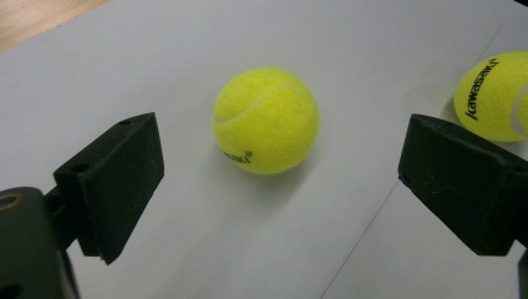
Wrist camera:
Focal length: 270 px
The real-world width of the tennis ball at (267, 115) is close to 2.4 in.
